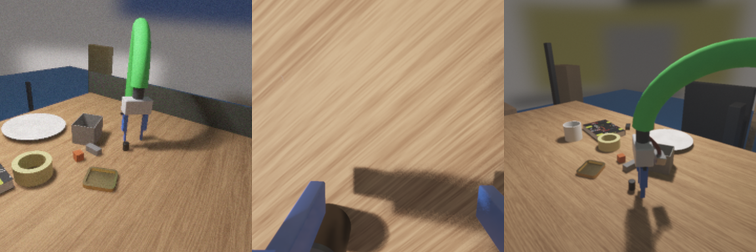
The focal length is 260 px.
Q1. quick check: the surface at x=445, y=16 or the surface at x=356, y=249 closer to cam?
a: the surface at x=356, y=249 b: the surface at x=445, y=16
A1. b

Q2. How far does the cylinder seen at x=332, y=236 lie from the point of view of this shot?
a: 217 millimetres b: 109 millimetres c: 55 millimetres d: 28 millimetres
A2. b

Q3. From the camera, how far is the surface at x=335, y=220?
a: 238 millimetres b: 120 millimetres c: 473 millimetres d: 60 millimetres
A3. b

